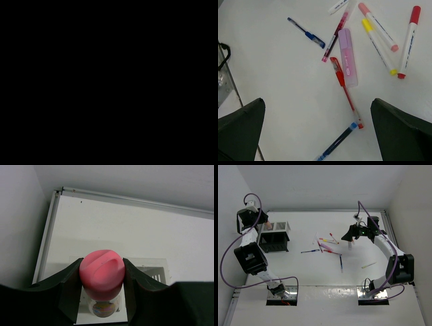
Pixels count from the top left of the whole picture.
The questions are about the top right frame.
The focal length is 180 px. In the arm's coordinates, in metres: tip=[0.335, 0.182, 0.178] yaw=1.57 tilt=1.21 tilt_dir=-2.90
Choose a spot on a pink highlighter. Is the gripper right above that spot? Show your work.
Pink highlighter: at (348, 58)
Where the gripper would land: (381, 115)
Error right in the image ≈ -0.047 m
Error up in the image ≈ 0.107 m
Image right, in the arm's axes = (cos(yaw), sin(yaw)) = (cos(1.57), sin(1.57)) = (0.001, 1.000)
Image up, in the arm's axes = (-sin(yaw), cos(yaw)) = (-1.000, 0.001)
Move = error right × image right + error up × image up = -0.047 × (0.001, 1.000) + 0.107 × (-1.000, 0.001) = (-0.107, -0.047) m
New position = tip + move = (0.335, 0.182) + (-0.107, -0.047) = (0.228, 0.135) m
Length of the move = √((-0.107)² + (-0.047)²) = 0.117 m
Lined up (within 0.02 m)? 0.117 ≥ 0.02, so no
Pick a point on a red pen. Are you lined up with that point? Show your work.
Red pen: at (346, 91)
Where the gripper would land: (381, 115)
Error right in the image ≈ -0.058 m
Error up in the image ≈ 0.048 m
Image right, in the arm's axes = (cos(yaw), sin(yaw)) = (cos(1.57), sin(1.57)) = (0.001, 1.000)
Image up, in the arm's axes = (-sin(yaw), cos(yaw)) = (-1.000, 0.001)
Move = error right × image right + error up × image up = -0.058 × (0.001, 1.000) + 0.048 × (-1.000, 0.001) = (-0.048, -0.058) m
New position = tip + move = (0.335, 0.182) + (-0.048, -0.058) = (0.287, 0.124) m
Length of the move = √((-0.048)² + (-0.058)²) = 0.075 m
Lined up (within 0.02 m)? 0.075 ≥ 0.02, so no
